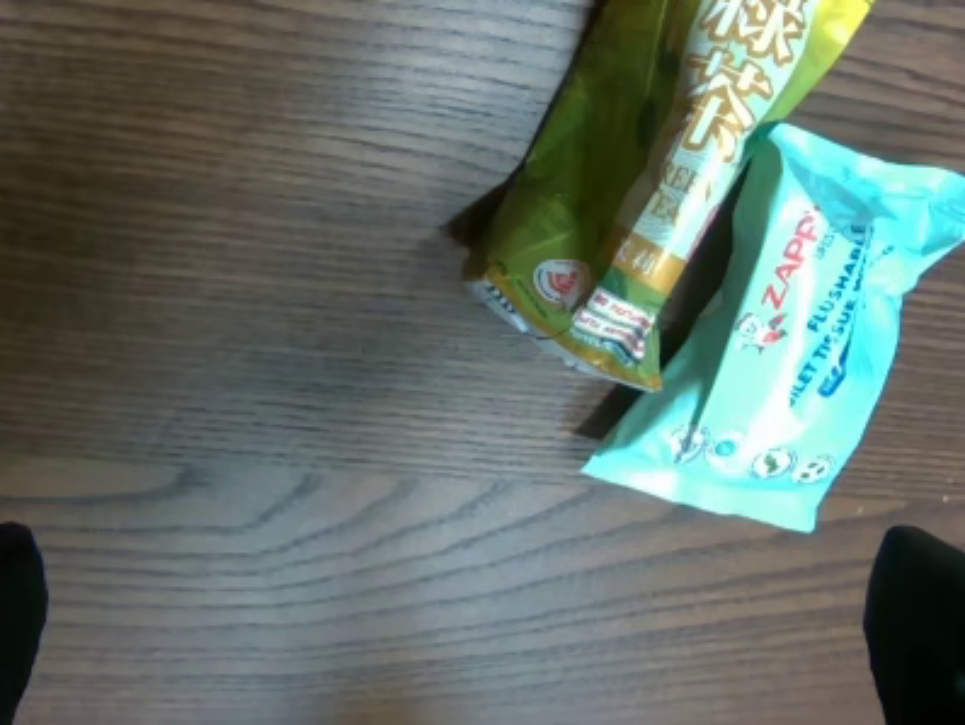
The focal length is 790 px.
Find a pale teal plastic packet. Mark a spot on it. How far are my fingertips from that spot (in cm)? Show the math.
Where the fingertips would meet: at (434, 570), depth ≈ 9.5 cm
Pale teal plastic packet: at (733, 444), depth ≈ 23.2 cm
Ahead = object depth − fingertip depth = 23.2 − 9.5 = 13.7 cm
Right of the fingertips ≈ 8.7 cm
Down from the fingertips ≈ 1.2 cm
Total distance = √(ahead² + right² + down²) = √(13.7² + 8.7² + 1.2²) = 16.3 cm
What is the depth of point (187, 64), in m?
0.21
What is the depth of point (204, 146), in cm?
22.1
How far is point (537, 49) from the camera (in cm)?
22.3
